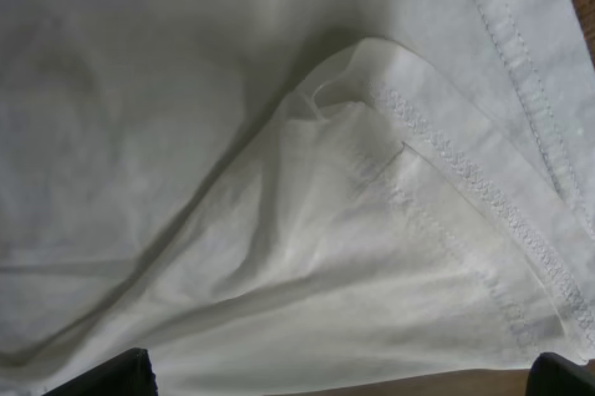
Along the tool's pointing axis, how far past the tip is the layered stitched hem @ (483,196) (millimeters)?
64
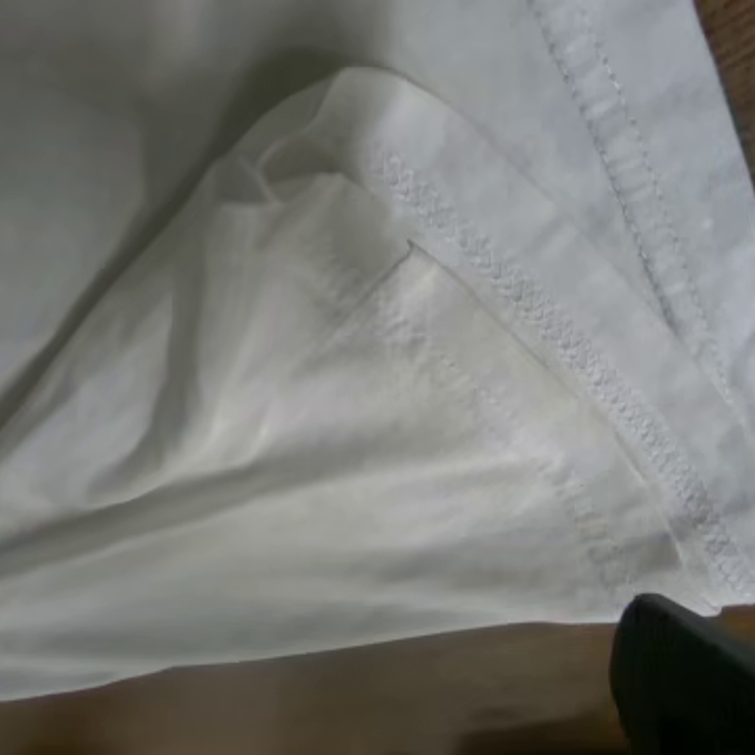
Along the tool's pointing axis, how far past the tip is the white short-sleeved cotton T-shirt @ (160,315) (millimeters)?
89
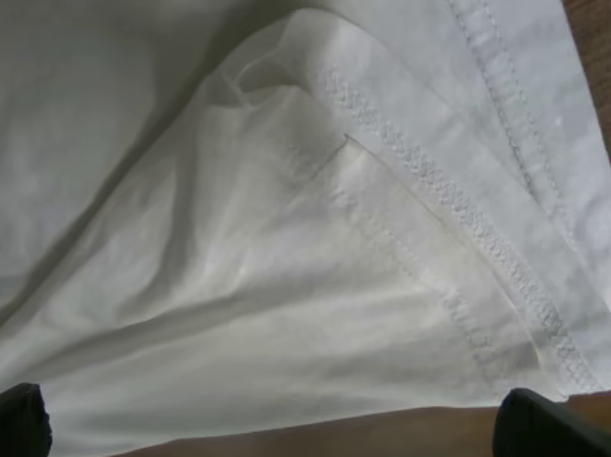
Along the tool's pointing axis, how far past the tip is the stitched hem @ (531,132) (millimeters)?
53
